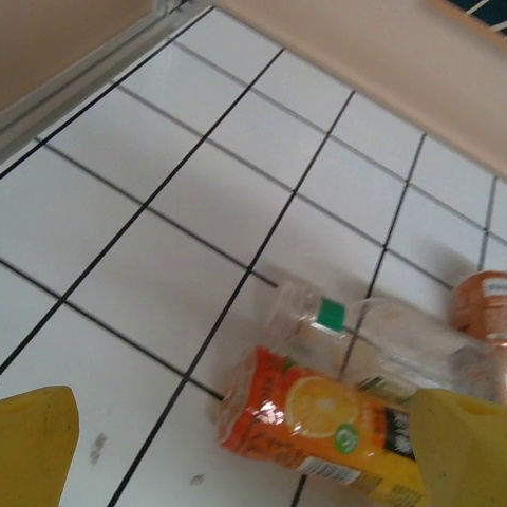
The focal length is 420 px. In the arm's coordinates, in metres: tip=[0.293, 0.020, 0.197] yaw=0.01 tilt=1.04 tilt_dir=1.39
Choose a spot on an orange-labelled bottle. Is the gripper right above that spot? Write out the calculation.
Orange-labelled bottle: pixel (324, 417)
Where the gripper would land: (144, 471)
Gap right in the picture ≈ 0.089 m
Gap up in the picture ≈ 0.024 m
Picture right, in the arm's axes = (cos(yaw), sin(yaw)) = (cos(0.01), sin(0.01)) = (1.000, 0.010)
Picture up, in the arm's axes = (-sin(yaw), cos(yaw)) = (-0.010, 1.000)
Move = gap right · picture right + gap up · picture up = 0.089 · (1.000, 0.010) + 0.024 · (-0.010, 1.000) = (0.089, 0.025) m
New position = tip + move = (0.293, 0.020) + (0.089, 0.025) = (0.382, 0.045) m
Length of the move = √(0.089² + 0.025²) = 0.092 m
Lined up (within 0.02 m)? 0.092 ≥ 0.02, so no
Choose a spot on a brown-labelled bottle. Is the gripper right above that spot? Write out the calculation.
Brown-labelled bottle: pixel (499, 329)
Where the gripper would land: (144, 471)
Gap right in the picture ≈ 0.246 m
Gap up in the picture ≈ 0.096 m
Picture right, in the arm's axes = (cos(yaw), sin(yaw)) = (cos(0.01), sin(0.01)) = (1.000, 0.010)
Picture up, in the arm's axes = (-sin(yaw), cos(yaw)) = (-0.010, 1.000)
Move = gap right · picture right + gap up · picture up = 0.246 · (1.000, 0.010) + 0.096 · (-0.010, 1.000) = (0.245, 0.098) m
New position = tip + move = (0.293, 0.020) + (0.245, 0.098) = (0.538, 0.118) m
Length of the move = √(0.245² + 0.098²) = 0.264 m
Lined up (within 0.02 m)? 0.264 ≥ 0.02, so no
